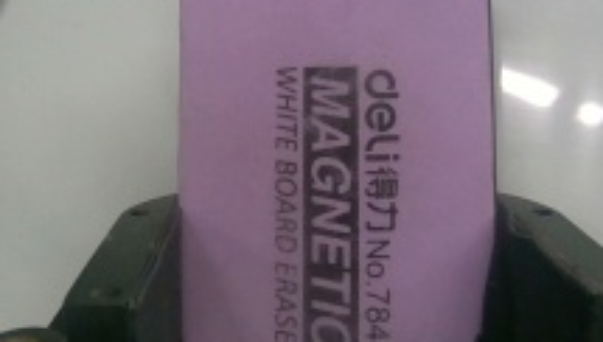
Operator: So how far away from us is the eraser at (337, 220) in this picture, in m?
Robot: 0.09 m
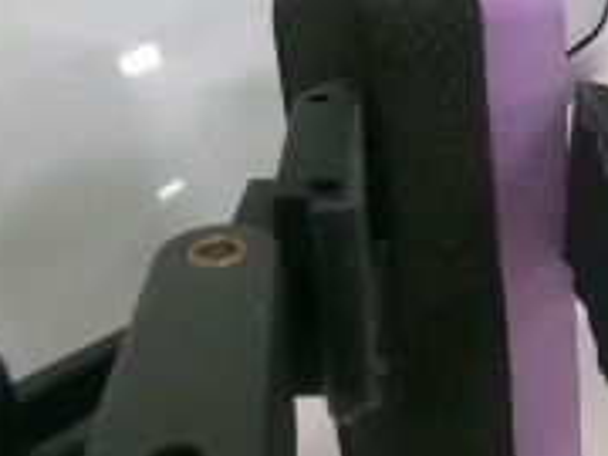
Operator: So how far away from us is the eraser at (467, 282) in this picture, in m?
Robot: 0.10 m
